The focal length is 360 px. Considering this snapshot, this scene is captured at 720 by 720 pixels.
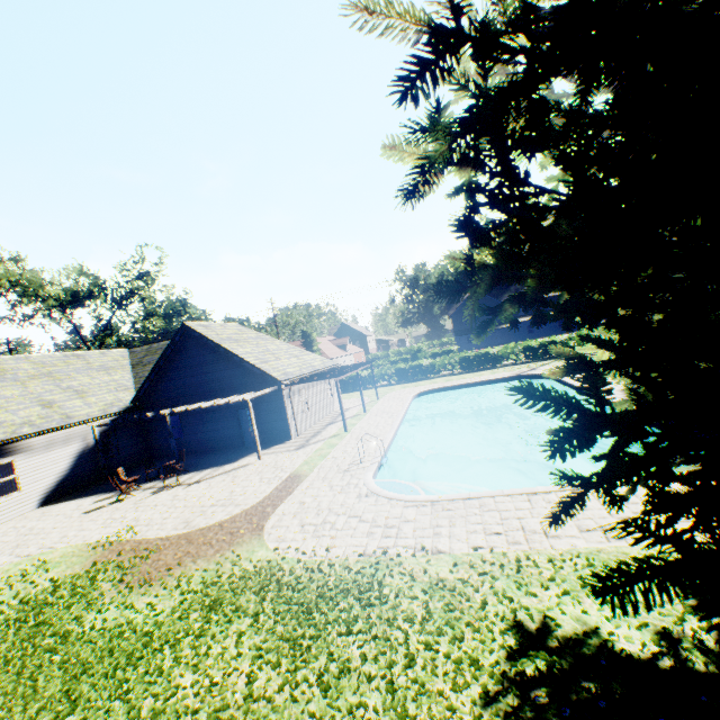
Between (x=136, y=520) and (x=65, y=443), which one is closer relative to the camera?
(x=136, y=520)

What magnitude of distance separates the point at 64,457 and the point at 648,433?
23.4 meters

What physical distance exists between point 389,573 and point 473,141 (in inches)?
285

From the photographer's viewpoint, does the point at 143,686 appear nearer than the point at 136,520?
Yes

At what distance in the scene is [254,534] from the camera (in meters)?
9.80

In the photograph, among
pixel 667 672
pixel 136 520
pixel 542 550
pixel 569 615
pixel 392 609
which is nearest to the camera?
pixel 667 672

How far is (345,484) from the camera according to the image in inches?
479

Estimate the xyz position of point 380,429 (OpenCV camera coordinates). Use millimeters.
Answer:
(1097, 3646, 18969)

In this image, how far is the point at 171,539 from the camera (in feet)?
34.6

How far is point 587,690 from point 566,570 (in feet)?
7.28

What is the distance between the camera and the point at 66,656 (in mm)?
6406

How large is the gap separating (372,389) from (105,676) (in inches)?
1212

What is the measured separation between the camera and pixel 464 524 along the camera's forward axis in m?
8.27

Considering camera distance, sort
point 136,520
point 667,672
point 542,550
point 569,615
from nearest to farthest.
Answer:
point 667,672 → point 569,615 → point 542,550 → point 136,520

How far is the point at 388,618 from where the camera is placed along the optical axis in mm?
5855

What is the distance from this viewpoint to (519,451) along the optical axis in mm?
18766

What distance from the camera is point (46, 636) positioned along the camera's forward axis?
7090 mm

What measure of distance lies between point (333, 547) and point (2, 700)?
5.82 metres

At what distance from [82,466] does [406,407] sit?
18370 mm

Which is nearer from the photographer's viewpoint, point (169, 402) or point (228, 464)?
point (228, 464)

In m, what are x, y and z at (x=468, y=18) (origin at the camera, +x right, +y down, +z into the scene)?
(0.71, -2.24, 2.36)

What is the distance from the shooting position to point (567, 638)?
4.94 metres

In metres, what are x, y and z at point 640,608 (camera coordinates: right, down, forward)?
(4.05, 3.58, 5.20)
